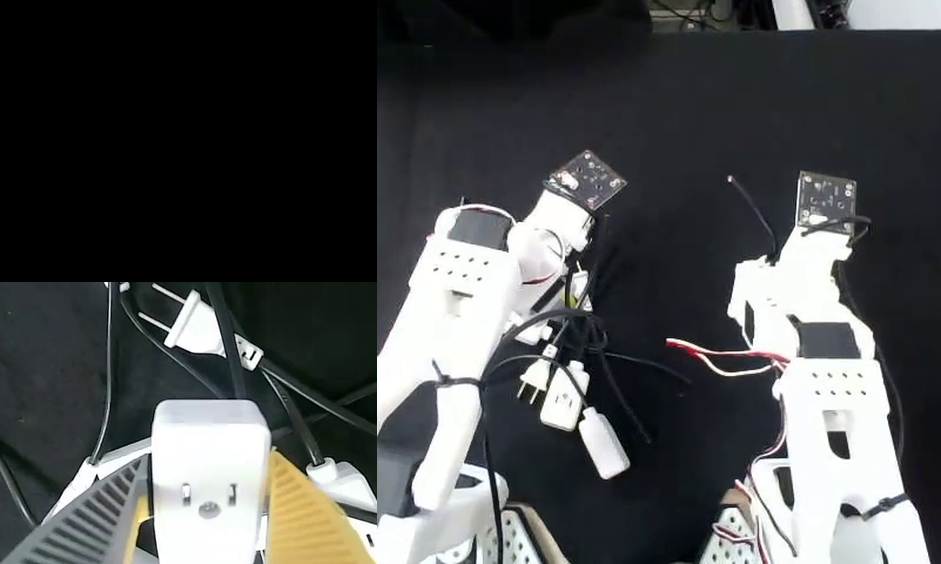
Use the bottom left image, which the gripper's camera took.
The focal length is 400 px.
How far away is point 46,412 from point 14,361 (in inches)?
1.06

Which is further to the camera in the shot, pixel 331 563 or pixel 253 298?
pixel 253 298

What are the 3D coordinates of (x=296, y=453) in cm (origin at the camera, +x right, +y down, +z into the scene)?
(4.8, 1.4, 18.2)

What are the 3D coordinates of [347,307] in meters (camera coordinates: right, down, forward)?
(0.064, -0.047, 0.163)

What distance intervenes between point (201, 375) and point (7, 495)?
11.4 centimetres

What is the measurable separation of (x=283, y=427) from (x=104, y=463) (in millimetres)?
80

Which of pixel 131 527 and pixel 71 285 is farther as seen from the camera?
pixel 71 285

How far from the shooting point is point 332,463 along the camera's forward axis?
17.0cm

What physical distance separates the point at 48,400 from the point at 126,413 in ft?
0.122

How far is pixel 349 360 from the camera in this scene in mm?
169

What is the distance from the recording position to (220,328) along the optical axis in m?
0.159

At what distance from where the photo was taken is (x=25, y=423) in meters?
0.188

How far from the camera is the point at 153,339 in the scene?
0.172m

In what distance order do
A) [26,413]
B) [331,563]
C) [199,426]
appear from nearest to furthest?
1. [331,563]
2. [199,426]
3. [26,413]

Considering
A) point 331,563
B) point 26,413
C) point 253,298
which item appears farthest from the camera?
point 26,413

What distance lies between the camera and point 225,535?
11.9 centimetres

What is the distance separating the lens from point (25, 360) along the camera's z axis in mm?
179

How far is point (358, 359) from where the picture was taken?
16.9 centimetres

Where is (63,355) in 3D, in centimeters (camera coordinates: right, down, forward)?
(-5.6, -3.0, 17.7)

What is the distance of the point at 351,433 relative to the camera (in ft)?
0.584

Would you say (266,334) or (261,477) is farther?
(266,334)

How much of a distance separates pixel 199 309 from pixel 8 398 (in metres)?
0.098

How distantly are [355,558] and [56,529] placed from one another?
64 mm
